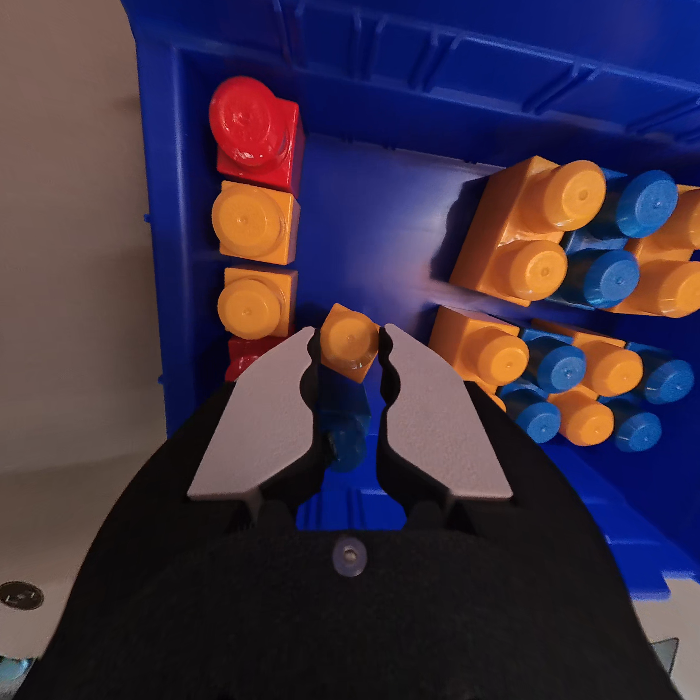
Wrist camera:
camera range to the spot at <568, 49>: 3 inches.
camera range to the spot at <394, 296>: 7 inches.
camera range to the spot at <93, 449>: 8 inches.
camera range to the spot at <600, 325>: 8 inches.
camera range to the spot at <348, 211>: 7 inches.
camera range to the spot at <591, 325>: 8 inches.
